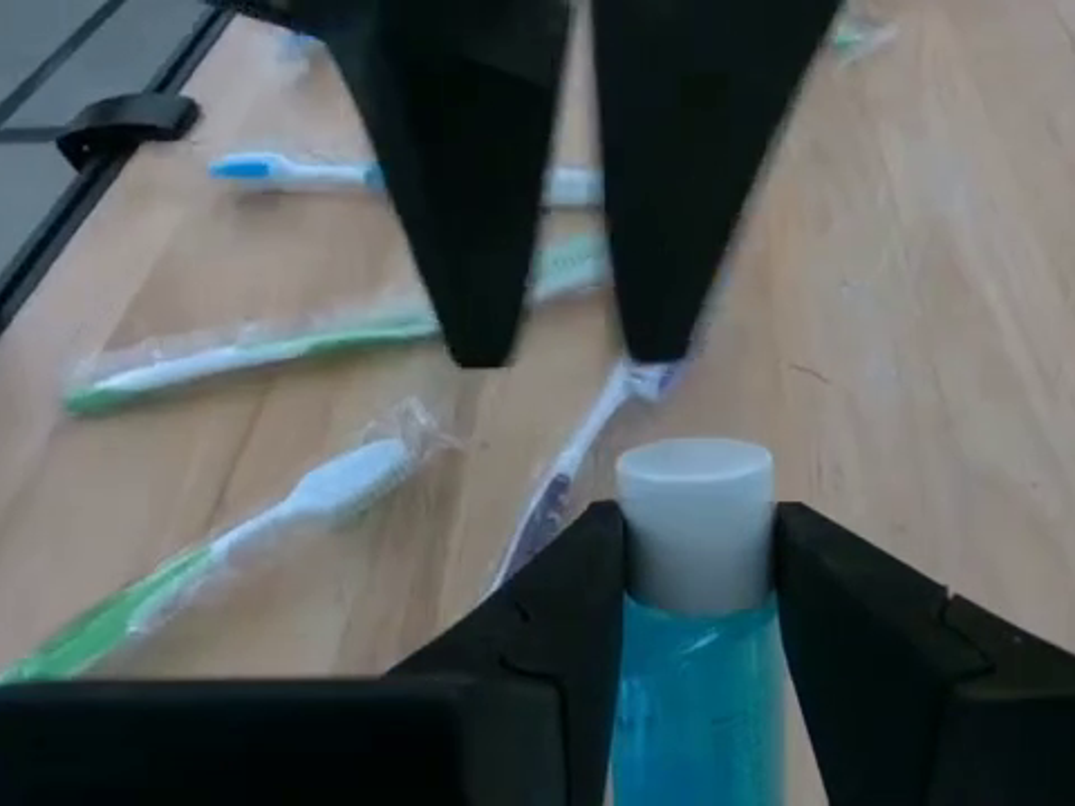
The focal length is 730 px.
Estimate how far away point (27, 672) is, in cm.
17.4
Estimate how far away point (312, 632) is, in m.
0.186
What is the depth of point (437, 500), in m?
0.206
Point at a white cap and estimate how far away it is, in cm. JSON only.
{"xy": [695, 482], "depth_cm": 9.3}
